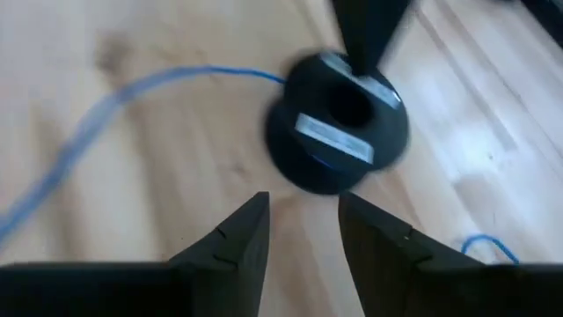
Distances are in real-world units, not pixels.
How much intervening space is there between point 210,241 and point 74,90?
118 mm

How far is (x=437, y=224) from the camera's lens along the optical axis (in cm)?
16.0

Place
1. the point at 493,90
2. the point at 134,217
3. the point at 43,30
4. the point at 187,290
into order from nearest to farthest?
the point at 187,290 → the point at 134,217 → the point at 43,30 → the point at 493,90

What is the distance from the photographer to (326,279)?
12.8 centimetres

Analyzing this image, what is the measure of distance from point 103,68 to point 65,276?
13.9cm

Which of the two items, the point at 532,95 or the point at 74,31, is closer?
the point at 74,31

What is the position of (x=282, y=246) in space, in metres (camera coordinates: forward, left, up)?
(0.129, 0.000, -0.042)

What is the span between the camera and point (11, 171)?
111mm

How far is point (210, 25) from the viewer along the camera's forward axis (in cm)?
17.2

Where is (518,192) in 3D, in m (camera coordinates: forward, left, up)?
(0.194, -0.166, -0.026)

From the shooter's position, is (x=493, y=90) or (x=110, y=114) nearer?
(x=110, y=114)

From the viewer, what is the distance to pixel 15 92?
124 mm

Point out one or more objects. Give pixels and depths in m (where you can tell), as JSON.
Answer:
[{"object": "thin blue cable", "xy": [134, 89]}, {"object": "disc", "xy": [339, 119], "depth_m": 0.121}]

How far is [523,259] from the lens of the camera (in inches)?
6.67

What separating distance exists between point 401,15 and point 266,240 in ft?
0.34

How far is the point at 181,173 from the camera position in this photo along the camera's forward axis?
0.13 meters

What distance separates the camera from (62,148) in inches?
4.70

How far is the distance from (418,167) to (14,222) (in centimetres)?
19.9
